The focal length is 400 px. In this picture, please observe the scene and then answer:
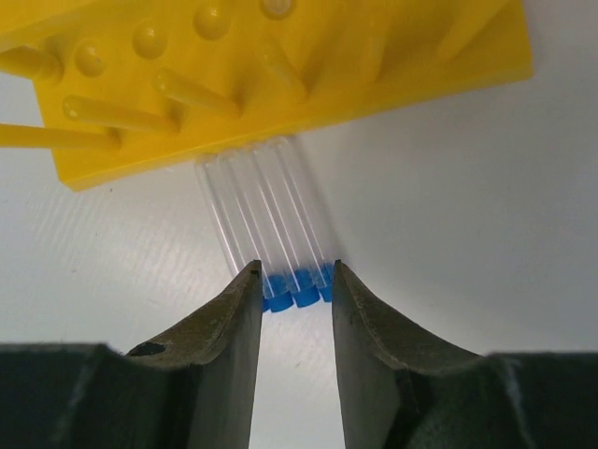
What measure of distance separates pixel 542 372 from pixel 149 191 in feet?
0.684

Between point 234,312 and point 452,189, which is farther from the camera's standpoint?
point 452,189

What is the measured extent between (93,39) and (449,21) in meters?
0.164

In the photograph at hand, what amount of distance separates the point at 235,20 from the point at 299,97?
1.80 inches

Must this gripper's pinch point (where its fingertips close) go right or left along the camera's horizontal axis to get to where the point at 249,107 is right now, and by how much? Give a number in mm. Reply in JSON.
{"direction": "left", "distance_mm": 22}

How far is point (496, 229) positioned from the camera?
18.9 cm

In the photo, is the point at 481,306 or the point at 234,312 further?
the point at 481,306

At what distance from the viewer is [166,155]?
195 mm

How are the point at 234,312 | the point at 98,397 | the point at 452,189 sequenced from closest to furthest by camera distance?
1. the point at 98,397
2. the point at 234,312
3. the point at 452,189

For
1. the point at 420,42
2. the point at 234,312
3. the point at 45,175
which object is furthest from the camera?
the point at 45,175

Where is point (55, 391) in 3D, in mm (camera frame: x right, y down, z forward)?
(-19, 13, 32)

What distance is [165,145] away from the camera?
193 millimetres

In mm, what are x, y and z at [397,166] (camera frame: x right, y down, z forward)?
(47, -28, 192)

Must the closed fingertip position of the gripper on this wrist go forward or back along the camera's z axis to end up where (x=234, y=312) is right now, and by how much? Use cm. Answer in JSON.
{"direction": "back", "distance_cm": 5.4}

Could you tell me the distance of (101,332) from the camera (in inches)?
9.01

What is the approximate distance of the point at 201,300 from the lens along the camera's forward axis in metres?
0.217

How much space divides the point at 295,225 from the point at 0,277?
17.9 cm

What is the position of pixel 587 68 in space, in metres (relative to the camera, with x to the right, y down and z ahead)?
(0.127, -0.068, 0.174)

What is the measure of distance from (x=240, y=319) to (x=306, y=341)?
125 millimetres

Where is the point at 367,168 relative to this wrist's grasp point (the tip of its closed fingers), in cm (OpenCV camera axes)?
(3.4, -4.4, 4.5)

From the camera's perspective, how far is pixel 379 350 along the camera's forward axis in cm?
7.3

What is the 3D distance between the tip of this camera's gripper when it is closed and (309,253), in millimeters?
55

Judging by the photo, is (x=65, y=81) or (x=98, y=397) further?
(x=65, y=81)

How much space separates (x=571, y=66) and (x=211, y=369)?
0.198 meters

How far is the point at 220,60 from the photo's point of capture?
184mm

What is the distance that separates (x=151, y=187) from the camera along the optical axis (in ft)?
0.699

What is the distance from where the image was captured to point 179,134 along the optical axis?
19.1 cm
